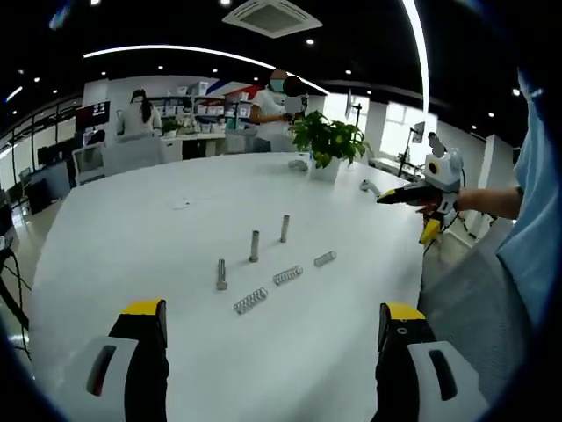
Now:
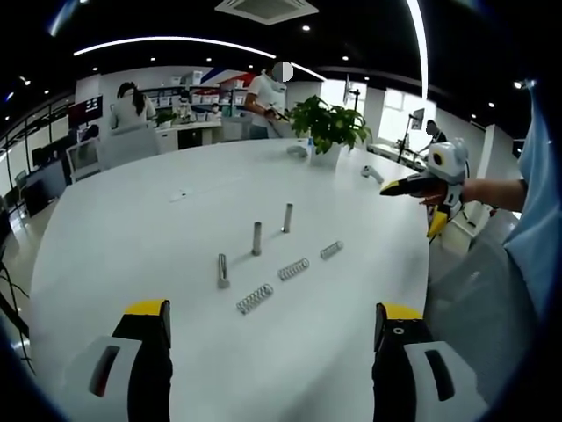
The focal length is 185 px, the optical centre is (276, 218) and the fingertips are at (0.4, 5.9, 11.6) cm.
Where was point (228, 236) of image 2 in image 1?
[228, 242]
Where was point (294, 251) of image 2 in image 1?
[289, 258]
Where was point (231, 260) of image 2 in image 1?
[229, 265]
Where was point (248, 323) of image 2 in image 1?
[244, 324]
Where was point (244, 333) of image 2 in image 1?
[241, 334]
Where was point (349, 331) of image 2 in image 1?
[346, 337]
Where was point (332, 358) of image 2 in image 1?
[330, 364]
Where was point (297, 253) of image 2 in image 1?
[292, 261]
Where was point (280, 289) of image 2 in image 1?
[274, 293]
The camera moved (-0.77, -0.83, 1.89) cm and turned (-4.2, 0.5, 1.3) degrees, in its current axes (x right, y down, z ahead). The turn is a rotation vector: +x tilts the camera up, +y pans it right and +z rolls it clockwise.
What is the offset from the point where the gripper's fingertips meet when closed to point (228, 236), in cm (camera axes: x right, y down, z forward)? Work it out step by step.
Match in image 1: (228, 242)
Lens distortion: small
Corrected for the turn = (228, 242) rotated by (4.2, -0.5, -1.3) degrees = (227, 229)
Disparity in y = 229 − 236 = -7 px, too small to triangulate
Estimated depth ≈ 33.2 cm
Right of the camera ≈ -8.8 cm
Down from the camera ≈ 3.3 cm
Offset = (right, down, depth) − fingertips = (-8.8, 3.3, 33.2) − (0.4, 5.9, 11.6) = (-9.2, -2.6, 21.6) cm
Would closing now pinch that exact spot? no
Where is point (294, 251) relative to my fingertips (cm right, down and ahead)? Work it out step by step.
Match in image 1: (289, 258)
Lens distortion: small
Corrected for the turn = (289, 258) rotated by (4.2, -0.5, -1.3) degrees = (288, 244)
Disparity in y = 244 − 251 = -7 px, too small to triangulate
Estimated depth ≈ 31.7 cm
Right of the camera = (x − centre x) × depth / focal length = (294 − 276) × 31.7 / 185 = 3.1 cm
Down from the camera = (y − centre y) × depth / focal length = (251 − 218) × 31.7 / 185 = 5.7 cm
Offset = (right, down, depth) − fingertips = (3.1, 5.7, 31.7) − (0.4, 5.9, 11.6) = (2.7, -0.2, 20.1) cm
Would closing now pinch that exact spot? no
